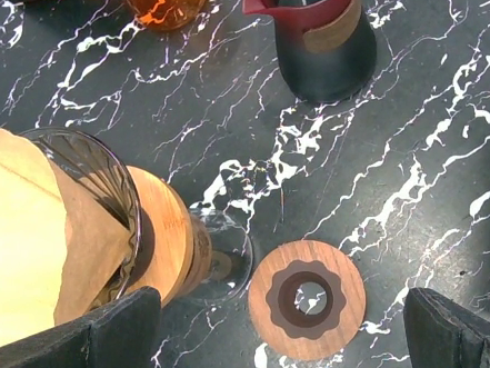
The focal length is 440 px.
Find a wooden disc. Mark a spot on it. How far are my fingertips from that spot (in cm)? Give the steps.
Where the fingertips would meet: at (281, 294), depth: about 14.9 cm
Wooden disc: at (293, 264), depth: about 36.9 cm
Forward = object depth - fingertip depth = 36.9 - 14.9 = 22.0 cm
Right of the fingertips: about -0.2 cm
Down from the fingertips: about -0.1 cm
Straight-line distance = sqrt(forward^2 + right^2 + down^2) = sqrt(22.0^2 + (-0.2)^2 + (-0.1)^2) = 22.0 cm
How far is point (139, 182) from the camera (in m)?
0.270
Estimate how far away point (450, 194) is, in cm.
37.6
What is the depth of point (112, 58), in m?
0.450
